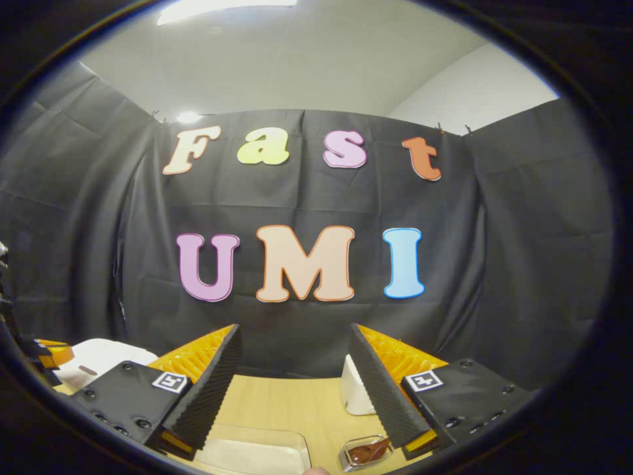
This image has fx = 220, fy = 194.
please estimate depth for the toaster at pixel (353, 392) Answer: 15.3in
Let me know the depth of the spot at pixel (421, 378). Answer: 2.5in
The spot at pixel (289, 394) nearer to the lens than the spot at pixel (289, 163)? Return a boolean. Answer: True
